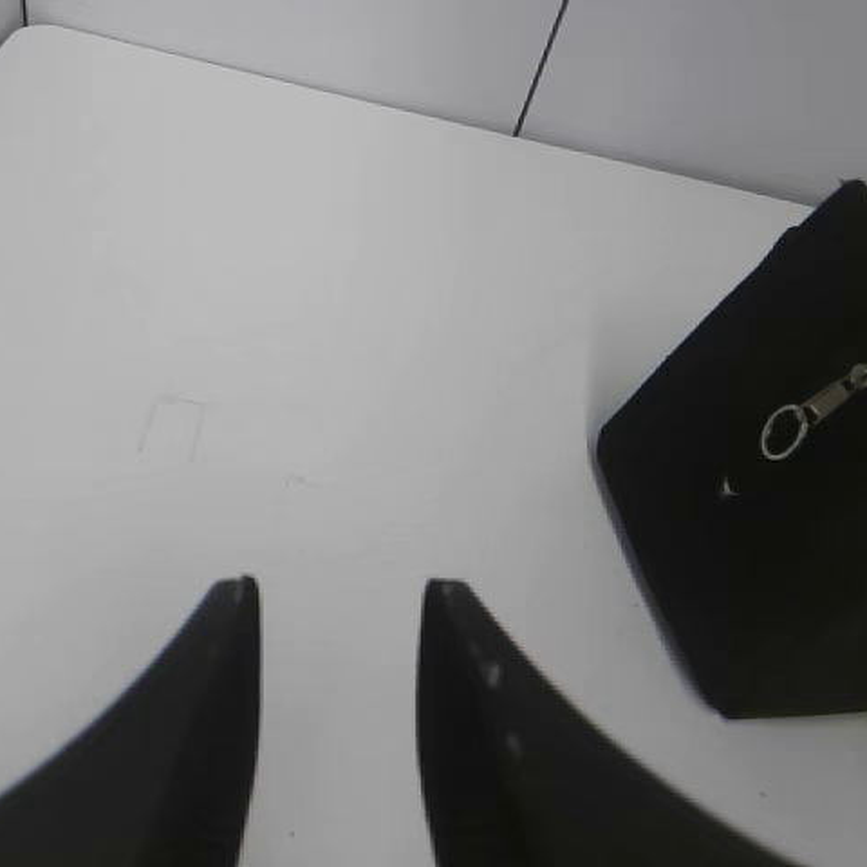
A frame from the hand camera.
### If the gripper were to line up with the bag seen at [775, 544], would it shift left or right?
right

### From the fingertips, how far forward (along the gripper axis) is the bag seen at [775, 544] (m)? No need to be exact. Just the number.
0.22

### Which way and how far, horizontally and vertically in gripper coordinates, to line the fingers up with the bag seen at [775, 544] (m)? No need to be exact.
0.18 right / 0.10 down

